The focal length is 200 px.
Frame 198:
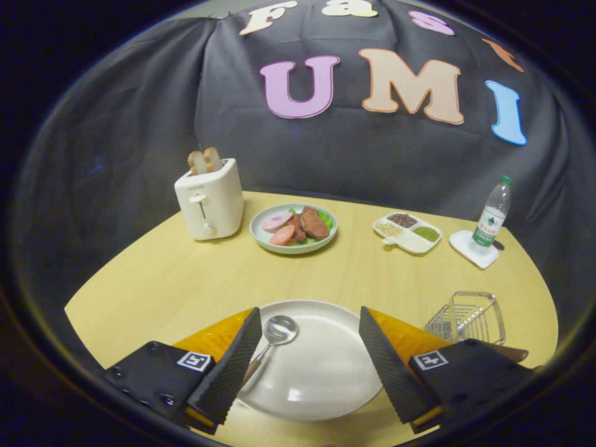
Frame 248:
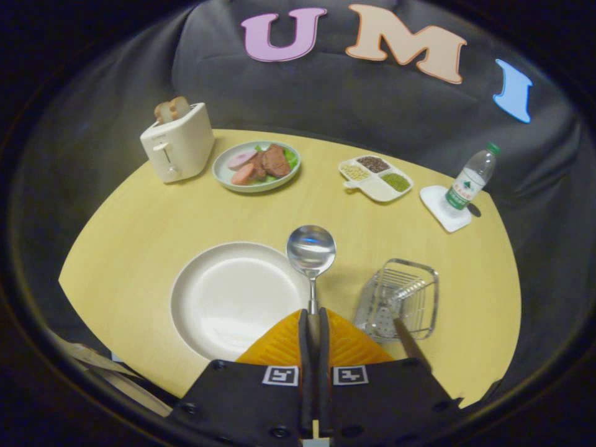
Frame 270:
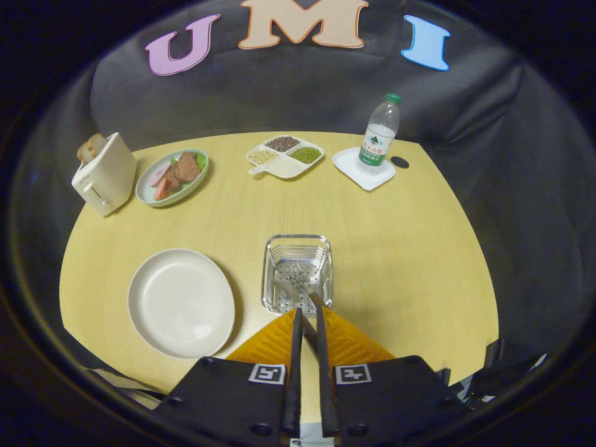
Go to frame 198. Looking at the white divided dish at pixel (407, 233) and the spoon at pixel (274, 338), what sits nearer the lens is the spoon.
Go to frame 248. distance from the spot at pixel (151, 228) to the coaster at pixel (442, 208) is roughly 685 millimetres
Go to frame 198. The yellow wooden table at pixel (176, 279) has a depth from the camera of 356 millimetres.
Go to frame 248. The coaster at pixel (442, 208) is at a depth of 413 millimetres.
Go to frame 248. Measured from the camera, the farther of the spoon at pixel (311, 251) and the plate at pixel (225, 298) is the plate.
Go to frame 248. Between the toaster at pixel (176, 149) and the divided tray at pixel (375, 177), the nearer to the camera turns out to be the toaster.
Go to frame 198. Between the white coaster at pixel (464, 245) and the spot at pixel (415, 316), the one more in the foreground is the spot at pixel (415, 316).
